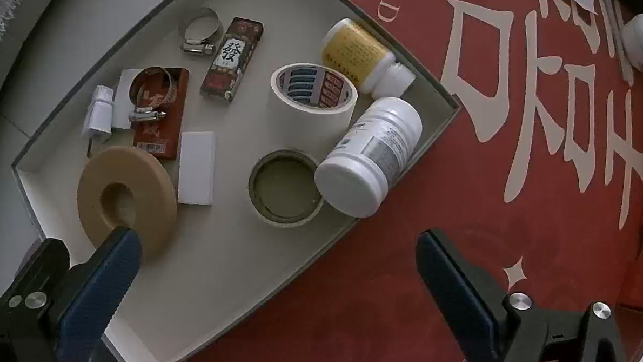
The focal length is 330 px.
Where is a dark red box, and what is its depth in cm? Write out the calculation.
Pixel: (232, 60)
Opposite edges: (216, 51), (247, 65)
Size in the image = √((247 - 216)² + (65 - 51)²) = 34 px
Physical size ≈ 2.5 cm
Depth = focal length × physical size / size in the image = 330 × 2.5 / 34 = 24.3 cm
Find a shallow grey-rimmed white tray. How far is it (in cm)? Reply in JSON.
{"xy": [220, 282], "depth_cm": 21.1}
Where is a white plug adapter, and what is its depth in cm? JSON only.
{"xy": [98, 115], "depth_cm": 22.4}
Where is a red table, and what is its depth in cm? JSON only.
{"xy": [517, 196], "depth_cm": 20.4}
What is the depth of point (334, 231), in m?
0.21
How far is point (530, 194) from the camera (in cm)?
20.2
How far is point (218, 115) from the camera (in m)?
0.24
